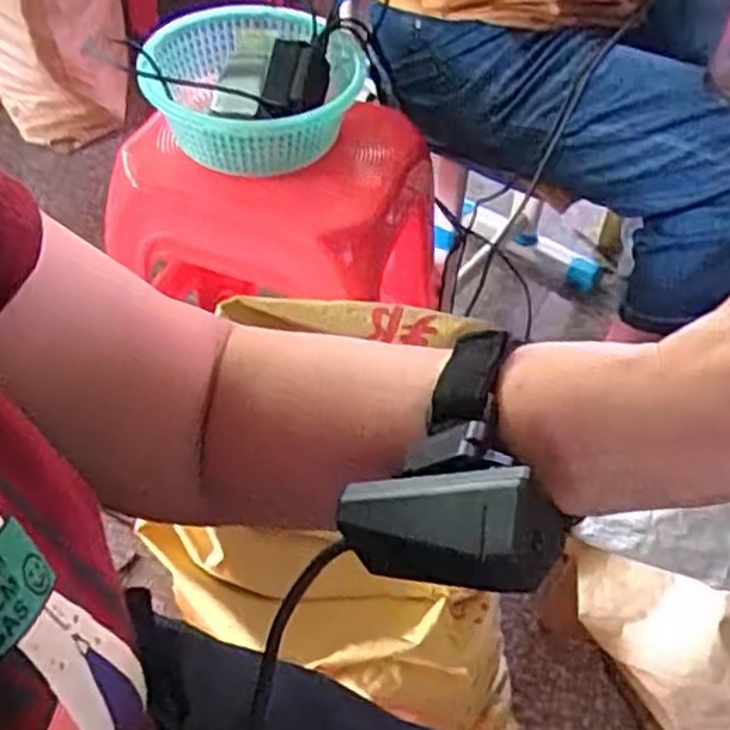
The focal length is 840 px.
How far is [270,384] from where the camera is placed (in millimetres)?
346

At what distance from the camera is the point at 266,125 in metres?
0.860

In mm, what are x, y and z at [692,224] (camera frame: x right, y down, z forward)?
(388, -166, 987)

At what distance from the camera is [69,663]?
0.231m

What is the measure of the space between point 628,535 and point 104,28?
1537 millimetres

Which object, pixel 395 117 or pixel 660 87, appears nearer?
pixel 660 87

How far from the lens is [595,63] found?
0.926 m

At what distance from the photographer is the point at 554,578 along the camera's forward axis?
1.093 metres

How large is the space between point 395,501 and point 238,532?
0.660 meters

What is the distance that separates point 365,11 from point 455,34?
0.189m

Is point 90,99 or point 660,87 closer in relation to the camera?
point 660,87

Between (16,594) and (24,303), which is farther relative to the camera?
(24,303)

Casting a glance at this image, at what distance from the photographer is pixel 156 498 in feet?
1.252

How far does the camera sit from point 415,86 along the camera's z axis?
1054mm

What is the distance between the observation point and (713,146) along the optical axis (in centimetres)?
90.5

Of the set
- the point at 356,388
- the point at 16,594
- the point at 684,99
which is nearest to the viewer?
the point at 16,594

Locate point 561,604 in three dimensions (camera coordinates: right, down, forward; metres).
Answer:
(0.260, 0.315, 1.111)

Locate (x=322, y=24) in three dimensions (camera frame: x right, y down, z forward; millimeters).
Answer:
(-51, -408, 995)

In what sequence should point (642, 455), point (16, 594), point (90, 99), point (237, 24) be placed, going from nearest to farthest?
point (16, 594)
point (642, 455)
point (237, 24)
point (90, 99)

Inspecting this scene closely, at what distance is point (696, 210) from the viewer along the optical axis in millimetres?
961

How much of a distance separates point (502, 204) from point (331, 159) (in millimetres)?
655

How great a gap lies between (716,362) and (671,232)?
0.837 meters

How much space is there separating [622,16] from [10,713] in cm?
105.1
